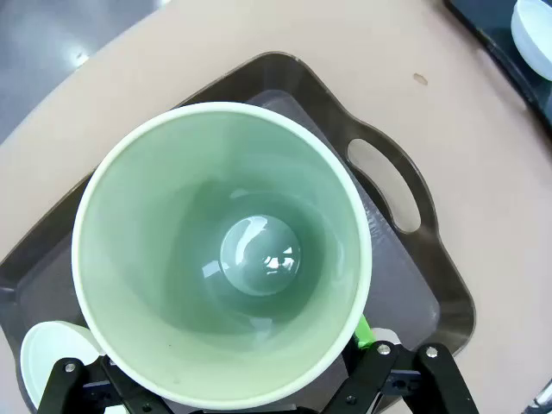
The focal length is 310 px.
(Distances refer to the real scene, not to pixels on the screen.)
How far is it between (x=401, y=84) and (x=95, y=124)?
301mm

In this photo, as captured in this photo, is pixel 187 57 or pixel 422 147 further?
pixel 187 57

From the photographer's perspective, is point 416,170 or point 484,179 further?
point 484,179

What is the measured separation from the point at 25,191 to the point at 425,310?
415mm

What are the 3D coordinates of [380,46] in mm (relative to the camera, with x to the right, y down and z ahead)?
(109, -164, 264)

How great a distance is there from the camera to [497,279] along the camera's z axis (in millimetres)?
229

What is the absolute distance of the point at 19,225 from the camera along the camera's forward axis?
0.268m

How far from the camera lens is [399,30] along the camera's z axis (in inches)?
10.46

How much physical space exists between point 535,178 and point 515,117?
0.219 ft

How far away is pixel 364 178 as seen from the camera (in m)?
0.247

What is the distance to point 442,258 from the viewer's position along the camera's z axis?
214mm

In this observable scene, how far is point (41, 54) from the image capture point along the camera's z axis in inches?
11.75

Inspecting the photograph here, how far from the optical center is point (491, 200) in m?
0.238

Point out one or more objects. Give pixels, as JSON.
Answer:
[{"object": "tall pale green plastic cup", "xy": [226, 259]}]

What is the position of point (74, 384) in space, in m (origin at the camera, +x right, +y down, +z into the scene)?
(-0.064, 0.056, 0.077)

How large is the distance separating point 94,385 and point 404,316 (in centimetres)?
22.3

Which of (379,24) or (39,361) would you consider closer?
(39,361)

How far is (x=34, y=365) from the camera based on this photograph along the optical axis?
194 mm
